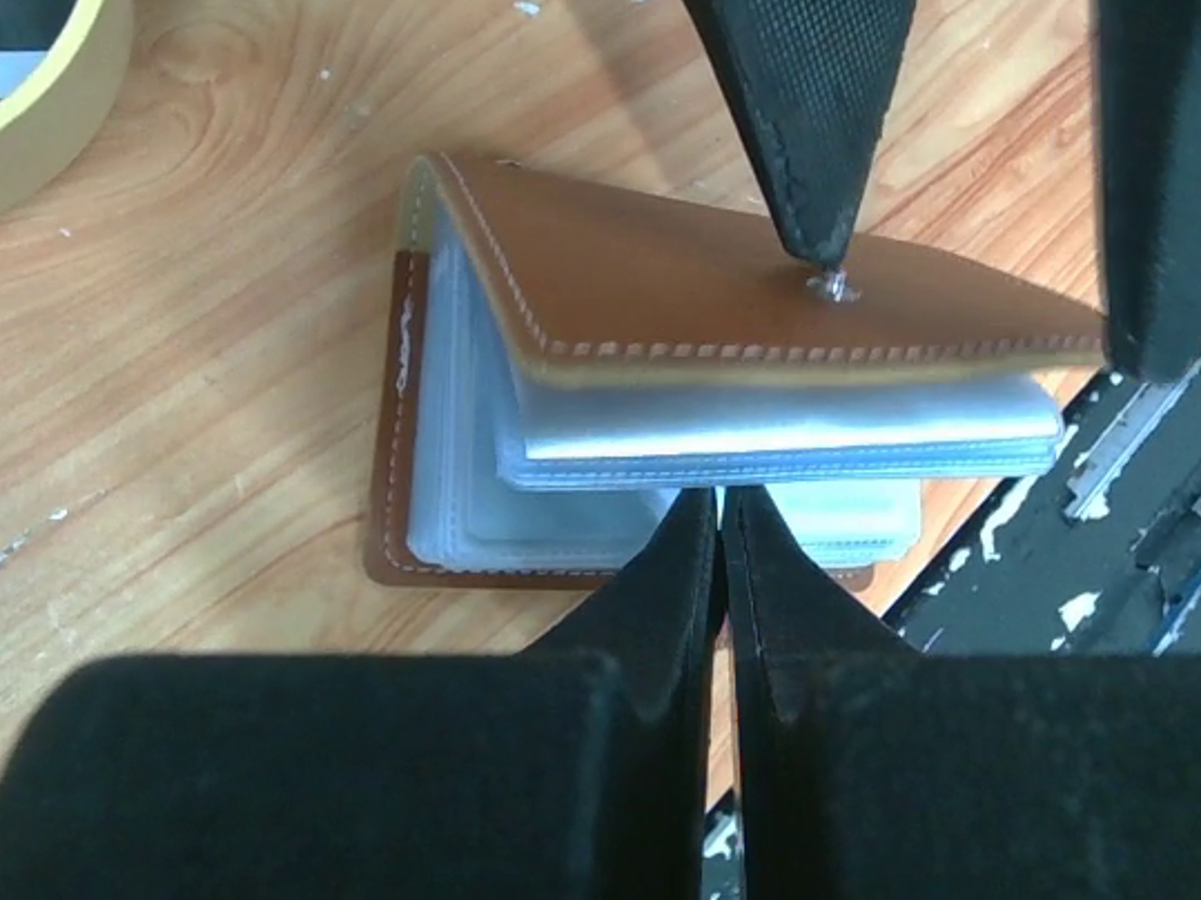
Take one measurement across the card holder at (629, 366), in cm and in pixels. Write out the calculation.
Real span: about 11.1 cm
Opposite edges: (389, 366), (1056, 436)
Span in pixels = sqrt((1056 - 389)^2 + (436 - 366)^2) = 671 px
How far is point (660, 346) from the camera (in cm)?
10.7
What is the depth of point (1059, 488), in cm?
24.3
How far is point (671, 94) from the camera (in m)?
0.197
